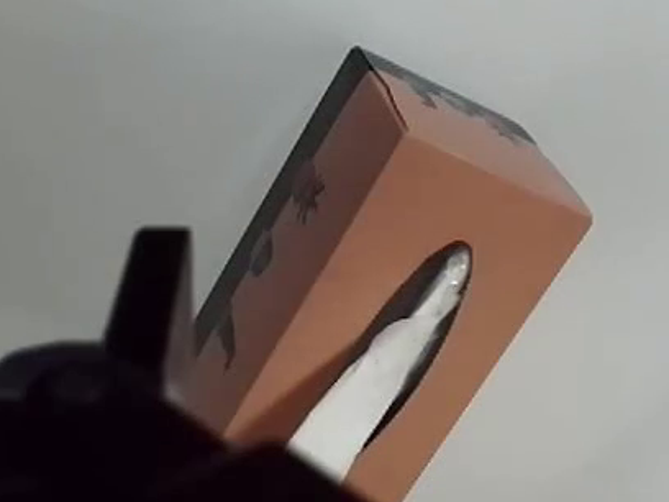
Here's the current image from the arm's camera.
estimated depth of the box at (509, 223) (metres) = 0.604
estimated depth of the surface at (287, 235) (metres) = 0.657
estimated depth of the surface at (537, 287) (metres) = 0.627
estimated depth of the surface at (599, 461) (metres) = 0.866
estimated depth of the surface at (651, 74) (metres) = 0.721
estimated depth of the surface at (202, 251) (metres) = 0.719
